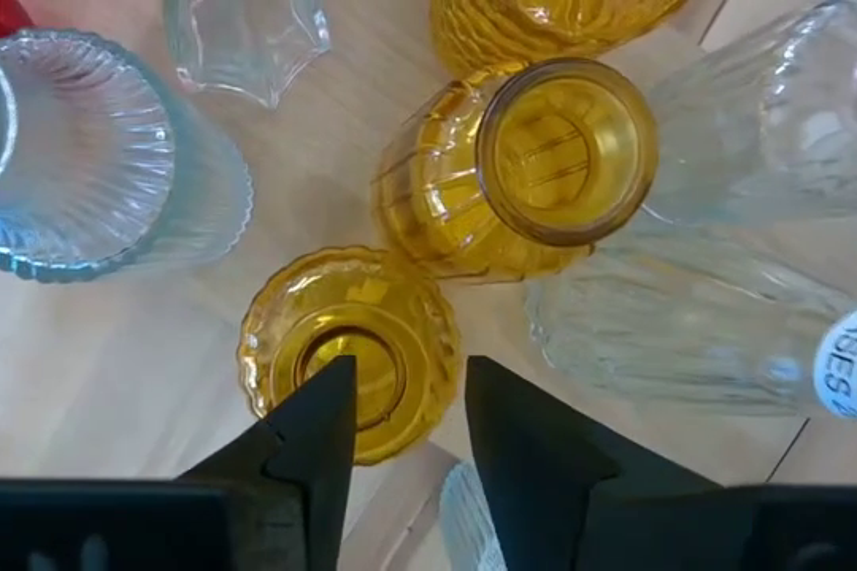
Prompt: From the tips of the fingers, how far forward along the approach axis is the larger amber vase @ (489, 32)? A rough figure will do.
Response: 68mm or so.

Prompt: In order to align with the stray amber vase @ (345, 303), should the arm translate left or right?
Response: Left!

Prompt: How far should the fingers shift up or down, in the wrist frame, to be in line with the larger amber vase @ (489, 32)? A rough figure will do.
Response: 75mm up relative to the gripper axis.

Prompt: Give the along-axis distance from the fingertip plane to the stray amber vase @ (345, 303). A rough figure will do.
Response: Around 17mm forward.

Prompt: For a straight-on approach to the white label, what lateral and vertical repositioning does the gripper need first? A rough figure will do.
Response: The move is 80mm right and 9mm up.

